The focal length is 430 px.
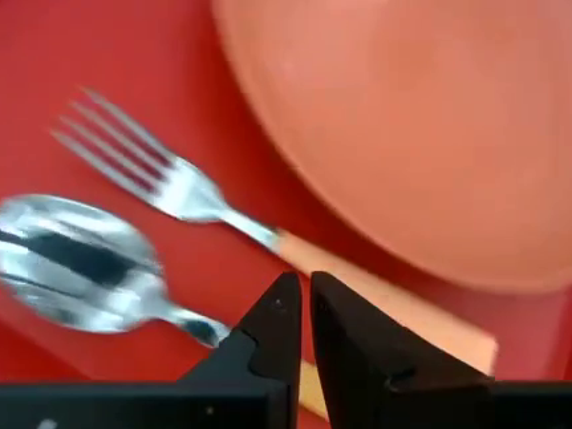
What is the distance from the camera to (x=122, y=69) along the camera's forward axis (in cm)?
18.9

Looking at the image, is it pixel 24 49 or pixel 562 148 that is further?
pixel 562 148

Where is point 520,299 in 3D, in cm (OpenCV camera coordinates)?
(12.9, 4.7, 24.1)

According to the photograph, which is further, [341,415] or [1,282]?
[1,282]

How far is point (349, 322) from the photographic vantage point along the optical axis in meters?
0.075

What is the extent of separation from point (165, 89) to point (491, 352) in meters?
0.200

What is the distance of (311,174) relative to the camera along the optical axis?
190 millimetres

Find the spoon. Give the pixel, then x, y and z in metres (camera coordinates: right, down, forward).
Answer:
(82, 264), at (-0.077, 0.019, 0.159)

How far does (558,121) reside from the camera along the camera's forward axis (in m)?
0.251

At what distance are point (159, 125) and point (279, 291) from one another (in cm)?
12.6

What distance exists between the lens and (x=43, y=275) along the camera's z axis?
15.3cm

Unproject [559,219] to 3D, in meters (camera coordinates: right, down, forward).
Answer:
(0.141, 0.003, 0.227)

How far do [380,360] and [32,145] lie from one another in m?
0.165

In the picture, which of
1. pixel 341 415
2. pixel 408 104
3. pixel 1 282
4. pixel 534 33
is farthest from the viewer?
pixel 534 33

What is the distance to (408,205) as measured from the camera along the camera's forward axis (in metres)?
0.215

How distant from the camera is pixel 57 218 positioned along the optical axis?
0.527ft

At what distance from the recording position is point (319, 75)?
0.709 ft

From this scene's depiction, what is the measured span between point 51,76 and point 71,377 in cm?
12.3
